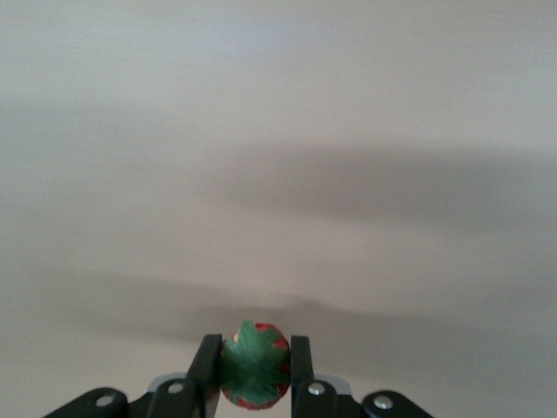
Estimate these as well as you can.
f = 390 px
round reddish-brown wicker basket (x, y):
not in this picture
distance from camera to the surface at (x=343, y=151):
6.6 in
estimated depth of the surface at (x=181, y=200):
7.0 in
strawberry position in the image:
(x=255, y=366)
